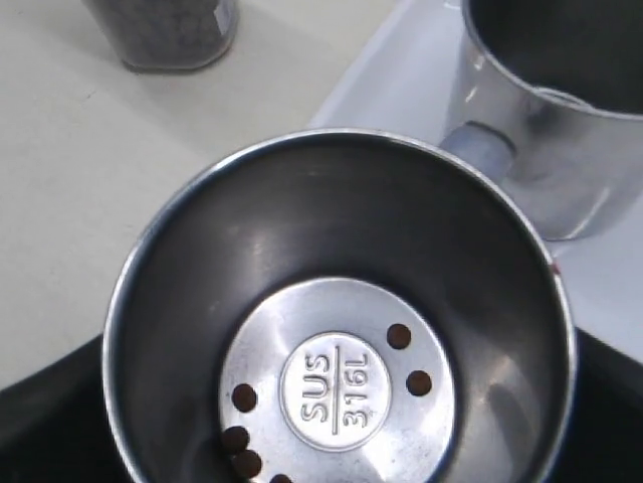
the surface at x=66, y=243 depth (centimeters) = 21.6
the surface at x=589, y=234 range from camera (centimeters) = 19.6
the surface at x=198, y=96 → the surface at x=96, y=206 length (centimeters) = 7.4
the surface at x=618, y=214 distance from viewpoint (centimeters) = 18.6
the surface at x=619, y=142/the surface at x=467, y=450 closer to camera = surface at x=467, y=450
